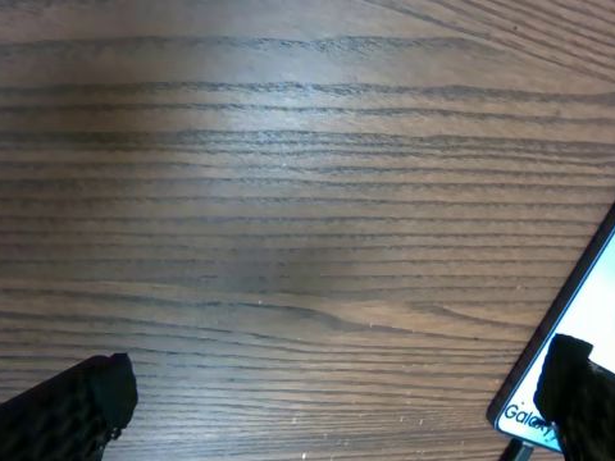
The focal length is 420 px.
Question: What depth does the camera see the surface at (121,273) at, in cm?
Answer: 16.0cm

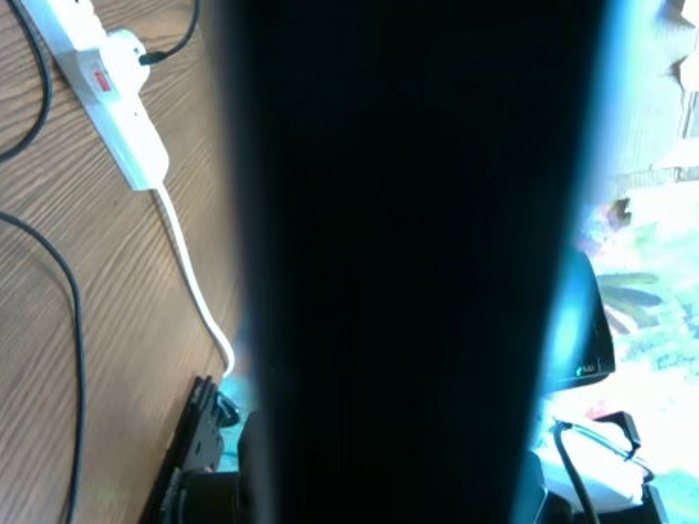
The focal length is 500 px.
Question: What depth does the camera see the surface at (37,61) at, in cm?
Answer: 41.1cm

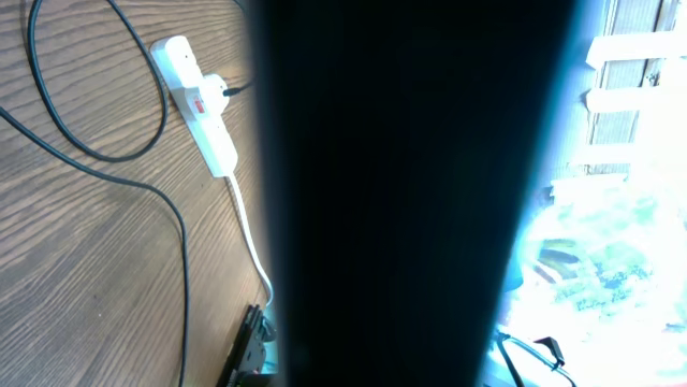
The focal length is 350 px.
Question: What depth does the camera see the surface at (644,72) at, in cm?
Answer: 74.4cm

